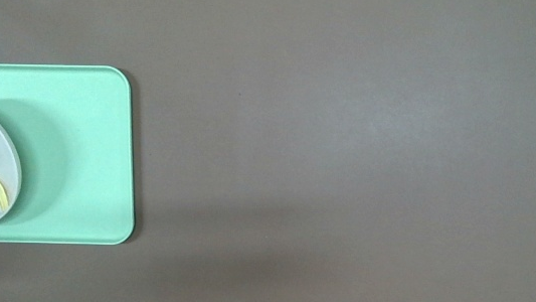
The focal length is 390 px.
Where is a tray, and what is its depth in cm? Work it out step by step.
Position in the image: (64, 116)
Opposite edges: (60, 65), (60, 242)
Span in pixels = 242 - 65 = 177 px
Actual span ≈ 26.7 cm
Depth = focal length · actual span / span in pixels = 390 · 26.7 / 177 = 58.8 cm
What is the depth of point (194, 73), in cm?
57.0
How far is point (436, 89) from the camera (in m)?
0.563
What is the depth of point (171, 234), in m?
0.599
